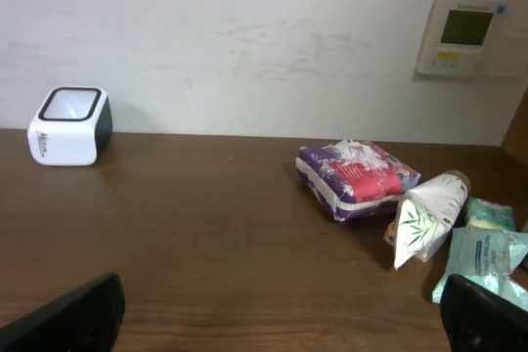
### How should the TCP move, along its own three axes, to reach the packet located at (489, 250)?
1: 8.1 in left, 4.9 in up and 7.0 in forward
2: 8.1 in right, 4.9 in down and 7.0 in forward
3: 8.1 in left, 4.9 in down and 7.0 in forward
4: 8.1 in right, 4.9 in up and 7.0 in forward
2

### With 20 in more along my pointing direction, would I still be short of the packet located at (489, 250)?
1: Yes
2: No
2

